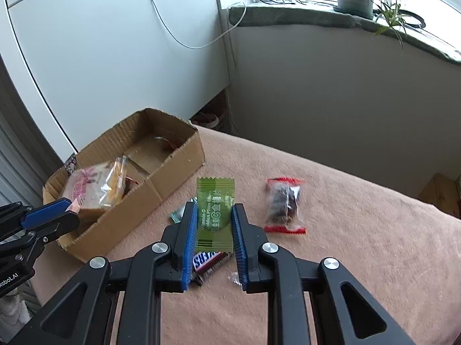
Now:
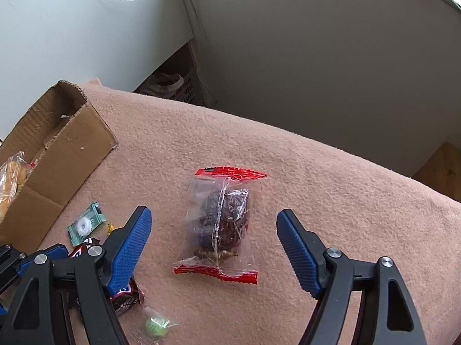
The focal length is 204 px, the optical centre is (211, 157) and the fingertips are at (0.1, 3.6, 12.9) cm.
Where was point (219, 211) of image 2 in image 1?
[287, 195]
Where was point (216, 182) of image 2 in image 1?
[281, 183]
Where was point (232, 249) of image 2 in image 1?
[293, 215]
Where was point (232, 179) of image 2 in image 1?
[289, 183]
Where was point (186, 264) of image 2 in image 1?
[268, 225]
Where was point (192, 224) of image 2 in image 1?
[272, 203]
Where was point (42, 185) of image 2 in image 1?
[158, 182]
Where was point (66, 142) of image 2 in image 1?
[183, 155]
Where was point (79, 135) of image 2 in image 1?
[190, 152]
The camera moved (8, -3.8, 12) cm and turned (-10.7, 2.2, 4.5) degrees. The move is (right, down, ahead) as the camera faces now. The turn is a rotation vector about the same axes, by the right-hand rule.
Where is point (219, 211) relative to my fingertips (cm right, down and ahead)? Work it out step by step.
In image 1: (287, 195)
Lens distortion: small
Corrected for the turn = (287, 195) rotated by (10.7, -2.2, -4.5) degrees = (278, 151)
Shift in y = 151 - 211 = -60 px
Pixels from centre = 151 - 157 = -6 px
Depth = (focal length · move down - pixels from centre · move ahead) / shift = (204 · (-3.8) - (-6) · 12) / (-60) = (-775.2 - (-72)) / (-60) = -703.2 / (-60) = 11.7 cm
Right of the camera = (x - centre x) · depth / focal length = (219 - 211) · 11.7 / 204 = 0.5 cm
Down from the camera = (y - centre y) · depth / focal length = (211 - 157) · 11.7 / 204 = 3.1 cm
From the fingertips = (right, down, depth) - fingertips = (0.5, 3.1, 11.7) - (0.1, 3.6, 12.9) = (0.4, -0.5, -1.2) cm
If I closed now, would that point be between the fingertips? yes
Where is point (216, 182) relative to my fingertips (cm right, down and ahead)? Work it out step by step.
In image 1: (281, 183)
Lens distortion: too large to triangulate
Depth by eye ≈ 13.9 cm
Right of the camera = (x - centre x) · depth / focal length = (216 - 211) · 13.9 / 204 = 0.3 cm
Down from the camera = (y - centre y) · depth / focal length = (182 - 157) · 13.9 / 204 = 1.7 cm
From the fingertips = (right, down, depth) - fingertips = (0.3, 1.7, 13.9) - (0.1, 3.6, 12.9) = (0.2, -1.9, 1.0) cm
If I closed now, would that point be between the fingertips? maybe
